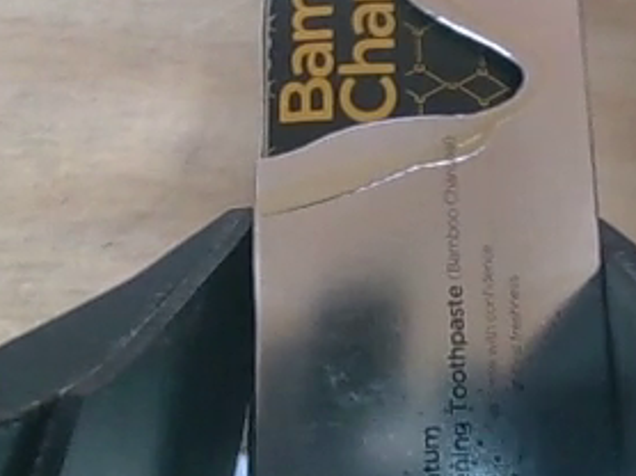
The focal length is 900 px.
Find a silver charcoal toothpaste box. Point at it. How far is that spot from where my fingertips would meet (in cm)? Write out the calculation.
Where the fingertips would meet: at (415, 234), depth ≈ 14.9 cm
Silver charcoal toothpaste box: at (433, 438), depth ≈ 10.7 cm
Ahead = object depth − fingertip depth = 10.7 − 14.9 = -4.2 cm
Right of the fingertips ≈ 0.3 cm
Down from the fingertips ≈ 1.9 cm
Straight-line distance = √(ahead² + right² + down²) = √((-4.2)² + 0.3² + 1.9²) = 4.6 cm
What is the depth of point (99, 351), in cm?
8.8
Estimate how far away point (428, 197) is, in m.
0.117
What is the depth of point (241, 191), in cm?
15.5
